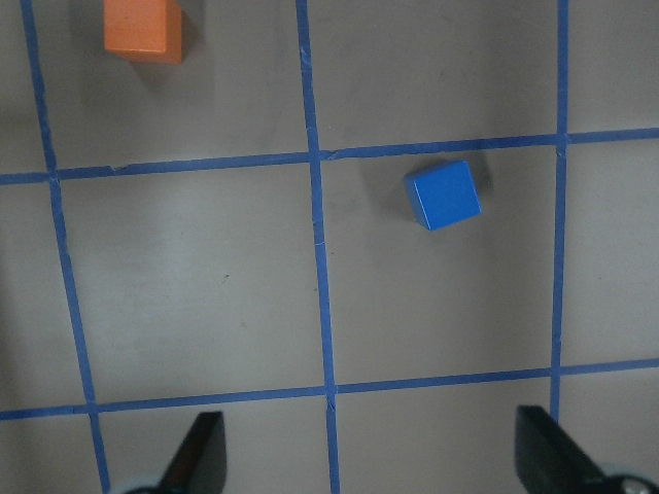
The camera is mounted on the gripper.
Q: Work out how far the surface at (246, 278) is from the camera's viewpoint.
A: Roughly 0.47 m from the viewpoint.
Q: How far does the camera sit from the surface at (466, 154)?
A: About 0.46 m.
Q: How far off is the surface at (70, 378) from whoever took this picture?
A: About 0.48 m from the camera.
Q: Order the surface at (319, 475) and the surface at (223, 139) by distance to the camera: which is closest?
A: The surface at (223, 139), I think.
